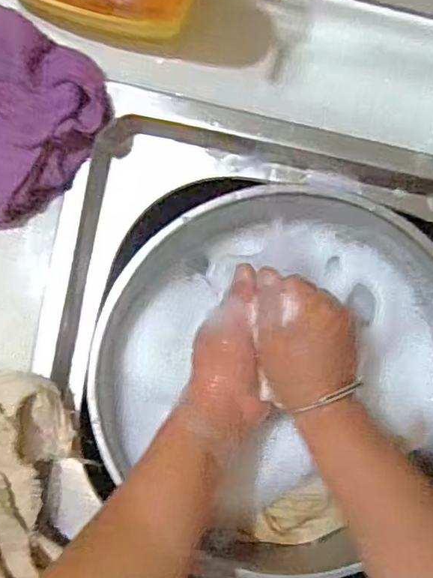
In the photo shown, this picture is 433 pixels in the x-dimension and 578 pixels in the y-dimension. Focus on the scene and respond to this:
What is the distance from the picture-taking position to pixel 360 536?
351mm

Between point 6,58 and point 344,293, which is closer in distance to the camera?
point 6,58

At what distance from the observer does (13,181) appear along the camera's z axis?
44.1 cm

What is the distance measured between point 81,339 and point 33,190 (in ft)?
0.38

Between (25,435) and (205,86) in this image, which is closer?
(25,435)

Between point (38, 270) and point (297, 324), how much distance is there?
0.21m

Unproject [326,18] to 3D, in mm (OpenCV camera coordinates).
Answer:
(87, -201, 465)

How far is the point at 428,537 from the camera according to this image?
1.065 ft

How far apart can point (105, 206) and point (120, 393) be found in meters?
0.16

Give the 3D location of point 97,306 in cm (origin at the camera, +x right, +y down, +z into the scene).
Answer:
(-9.7, 1.8, 47.4)

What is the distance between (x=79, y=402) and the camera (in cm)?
46.5

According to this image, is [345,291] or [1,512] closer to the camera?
[1,512]

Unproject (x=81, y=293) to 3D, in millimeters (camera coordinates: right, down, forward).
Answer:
(-109, 8, 474)

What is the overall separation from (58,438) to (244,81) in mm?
321

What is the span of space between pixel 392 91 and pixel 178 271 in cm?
23.2

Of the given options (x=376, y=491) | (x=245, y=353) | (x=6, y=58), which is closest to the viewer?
(x=376, y=491)

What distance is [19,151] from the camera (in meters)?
0.44

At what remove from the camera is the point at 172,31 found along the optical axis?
0.46 m

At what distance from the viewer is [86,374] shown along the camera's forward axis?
1.537ft

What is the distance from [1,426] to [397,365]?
34.0cm

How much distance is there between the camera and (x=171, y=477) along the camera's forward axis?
0.36 meters

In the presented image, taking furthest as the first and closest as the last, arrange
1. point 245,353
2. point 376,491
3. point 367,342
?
1. point 367,342
2. point 245,353
3. point 376,491

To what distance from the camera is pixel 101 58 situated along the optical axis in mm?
468
